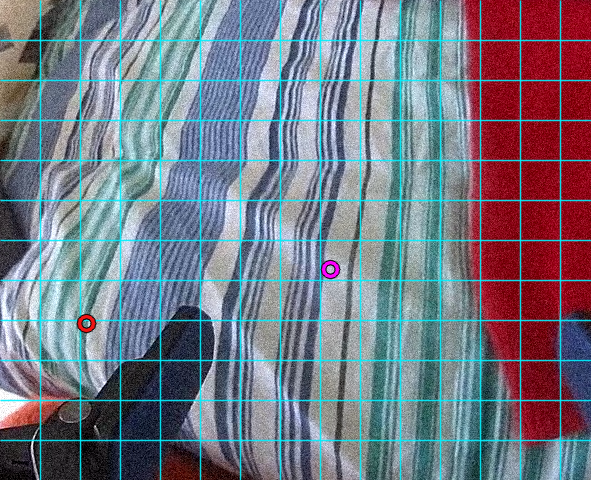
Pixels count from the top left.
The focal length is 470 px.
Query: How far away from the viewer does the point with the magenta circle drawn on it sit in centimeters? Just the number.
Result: 22.4
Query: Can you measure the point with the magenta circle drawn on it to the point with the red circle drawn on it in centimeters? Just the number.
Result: 14.3
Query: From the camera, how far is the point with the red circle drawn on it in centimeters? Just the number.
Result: 24.8
